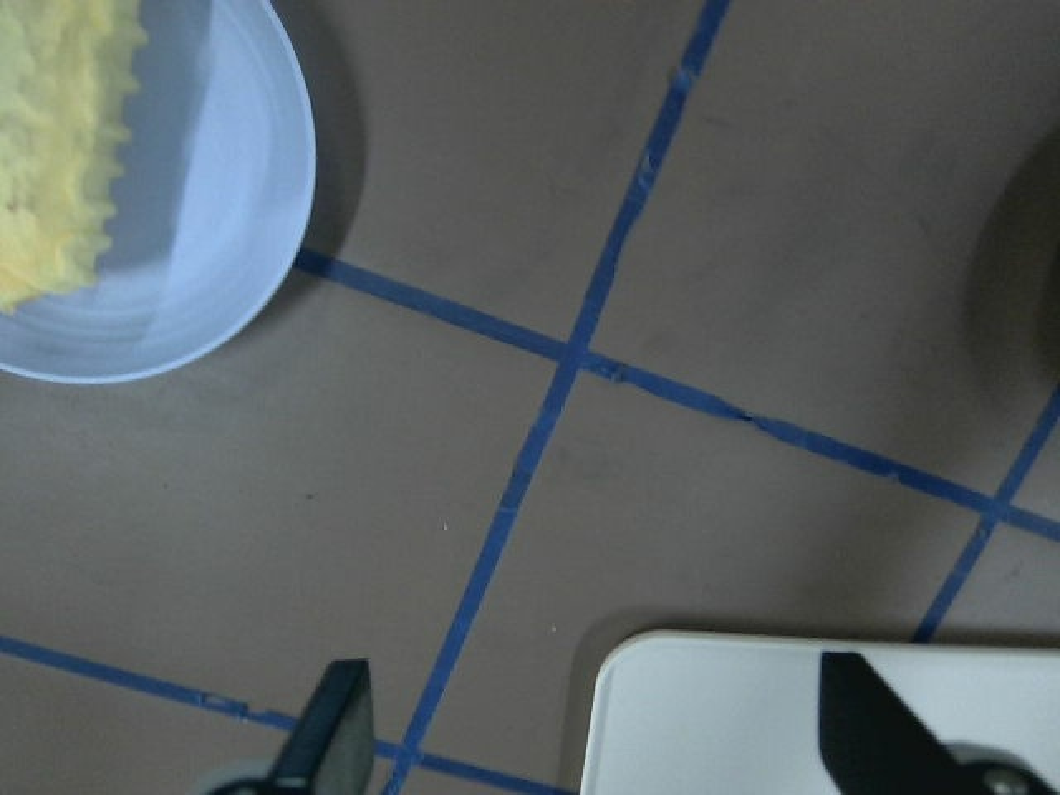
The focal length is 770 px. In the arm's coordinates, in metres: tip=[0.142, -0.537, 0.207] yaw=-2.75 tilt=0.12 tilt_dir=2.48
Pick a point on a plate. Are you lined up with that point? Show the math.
Plate: pixel (219, 158)
Where the gripper would land: (531, 423)
Error right in the picture: about -0.129 m
Error up in the picture: about 0.123 m
Picture right, in the arm's axes = (cos(yaw), sin(yaw)) = (cos(-2.75), sin(-2.75)) = (-0.924, -0.382)
Picture up, in the arm's axes = (-sin(yaw), cos(yaw)) = (0.382, -0.924)
Move = error right * picture right + error up * picture up = -0.129 * (-0.924, -0.382) + 0.123 * (0.382, -0.924) = (0.166, -0.064) m
New position = tip + move = (0.142, -0.537) + (0.166, -0.064) = (0.308, -0.601) m
Length of the move = sqrt(0.166^2 + (-0.064)^2) = 0.178 m
Lined up (within 0.02 m)? 0.178 >= 0.02, so no
